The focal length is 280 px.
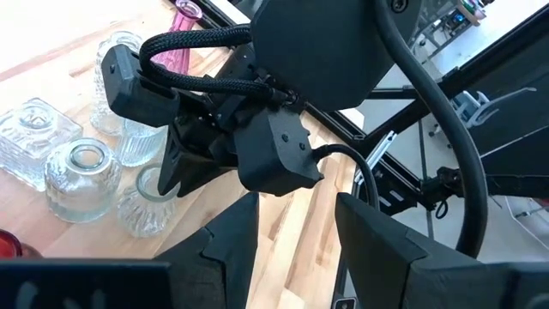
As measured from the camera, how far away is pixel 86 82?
16.92 inches

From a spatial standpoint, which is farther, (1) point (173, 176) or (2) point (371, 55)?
(1) point (173, 176)

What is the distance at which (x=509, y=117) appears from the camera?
10.153ft

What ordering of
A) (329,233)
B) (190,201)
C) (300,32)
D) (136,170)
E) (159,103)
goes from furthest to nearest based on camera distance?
1. (329,233)
2. (190,201)
3. (136,170)
4. (159,103)
5. (300,32)

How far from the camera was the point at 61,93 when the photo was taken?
39.9 centimetres

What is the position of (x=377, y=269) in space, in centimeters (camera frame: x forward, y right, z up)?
(7.3, 2.7, -3.0)

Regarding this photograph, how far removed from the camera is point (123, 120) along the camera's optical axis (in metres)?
0.338

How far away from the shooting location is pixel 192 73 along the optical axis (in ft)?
1.855

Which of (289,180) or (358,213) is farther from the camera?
(289,180)

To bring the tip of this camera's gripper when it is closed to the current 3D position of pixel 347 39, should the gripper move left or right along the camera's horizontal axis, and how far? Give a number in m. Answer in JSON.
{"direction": "right", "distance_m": 0.020}

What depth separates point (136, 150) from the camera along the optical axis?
1.118ft

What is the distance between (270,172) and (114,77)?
0.335 feet

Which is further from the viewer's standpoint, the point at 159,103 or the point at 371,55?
the point at 159,103

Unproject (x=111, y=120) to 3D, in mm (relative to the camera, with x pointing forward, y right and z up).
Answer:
(339, -203, 45)

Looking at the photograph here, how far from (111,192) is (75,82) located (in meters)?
0.246

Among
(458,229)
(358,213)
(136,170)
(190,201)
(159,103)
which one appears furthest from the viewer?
(458,229)

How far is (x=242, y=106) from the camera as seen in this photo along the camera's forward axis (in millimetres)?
186

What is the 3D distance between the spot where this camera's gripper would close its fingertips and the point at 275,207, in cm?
40.4

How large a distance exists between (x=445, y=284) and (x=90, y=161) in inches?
10.79

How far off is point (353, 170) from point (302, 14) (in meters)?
0.627

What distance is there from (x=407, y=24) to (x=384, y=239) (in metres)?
0.094

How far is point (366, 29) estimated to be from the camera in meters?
0.114

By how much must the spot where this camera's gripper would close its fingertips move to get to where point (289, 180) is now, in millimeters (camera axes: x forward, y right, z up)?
(63, -2, 4)

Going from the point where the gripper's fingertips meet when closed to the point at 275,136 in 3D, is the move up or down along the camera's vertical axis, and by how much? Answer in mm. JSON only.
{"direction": "up", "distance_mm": 31}

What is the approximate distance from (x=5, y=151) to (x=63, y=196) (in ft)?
0.242

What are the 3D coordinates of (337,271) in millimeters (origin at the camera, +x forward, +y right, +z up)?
(508, 112, -211)

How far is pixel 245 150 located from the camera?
177 millimetres
